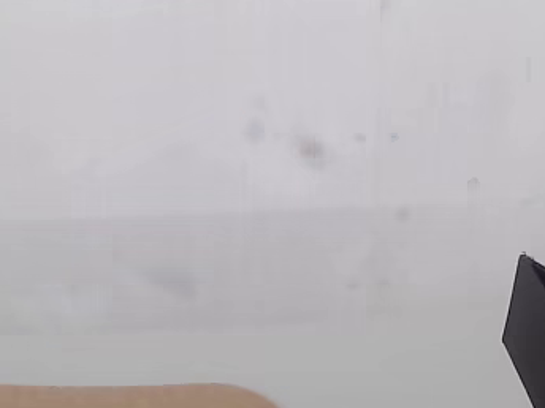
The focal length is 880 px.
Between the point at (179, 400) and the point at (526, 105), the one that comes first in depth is the point at (179, 400).
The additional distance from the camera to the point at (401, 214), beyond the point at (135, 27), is 10.8 cm.
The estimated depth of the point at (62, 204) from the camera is 72.6 cm.
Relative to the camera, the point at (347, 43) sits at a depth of 67.5 cm.
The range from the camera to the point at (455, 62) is 69.1 cm.
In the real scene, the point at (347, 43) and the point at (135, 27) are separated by 16.5 cm, point to point.
